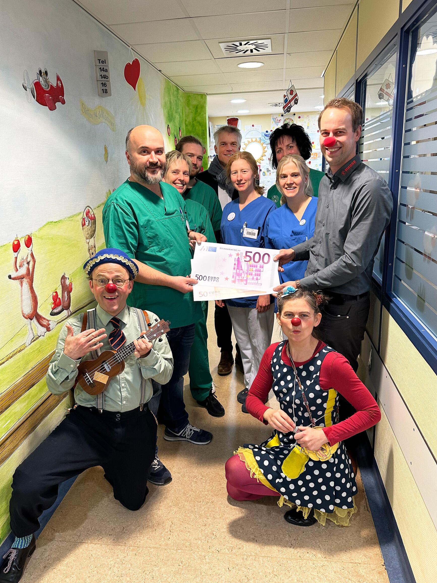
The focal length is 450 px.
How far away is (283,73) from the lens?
16.7ft

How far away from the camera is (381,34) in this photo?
2.35 meters

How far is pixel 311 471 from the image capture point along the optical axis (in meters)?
1.94

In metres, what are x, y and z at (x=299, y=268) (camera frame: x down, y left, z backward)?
(-0.13, -0.46, -2.54)

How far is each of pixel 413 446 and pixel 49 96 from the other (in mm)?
2434

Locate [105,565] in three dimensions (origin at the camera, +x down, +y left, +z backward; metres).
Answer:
(1.14, 0.47, -1.85)

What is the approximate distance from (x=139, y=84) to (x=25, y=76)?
6.79 feet

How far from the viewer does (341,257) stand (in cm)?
199

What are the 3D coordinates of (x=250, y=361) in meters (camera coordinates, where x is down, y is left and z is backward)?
(0.45, -0.21, -2.88)

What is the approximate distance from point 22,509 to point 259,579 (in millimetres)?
1006

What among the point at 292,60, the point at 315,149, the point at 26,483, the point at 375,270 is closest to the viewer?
the point at 26,483

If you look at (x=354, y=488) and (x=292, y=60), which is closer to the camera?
(x=354, y=488)

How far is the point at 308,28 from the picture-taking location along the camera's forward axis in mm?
3496

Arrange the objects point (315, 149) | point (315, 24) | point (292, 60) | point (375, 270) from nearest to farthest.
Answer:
point (375, 270) → point (315, 24) → point (292, 60) → point (315, 149)

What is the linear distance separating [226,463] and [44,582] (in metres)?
0.92

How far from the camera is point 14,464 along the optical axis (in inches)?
80.5

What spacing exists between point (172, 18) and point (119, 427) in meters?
2.73

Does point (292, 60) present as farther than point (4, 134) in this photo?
Yes

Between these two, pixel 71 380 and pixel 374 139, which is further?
pixel 374 139

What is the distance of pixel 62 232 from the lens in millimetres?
2572

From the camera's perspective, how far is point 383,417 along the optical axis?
216cm

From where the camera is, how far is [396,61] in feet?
6.65

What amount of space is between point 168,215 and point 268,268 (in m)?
0.61
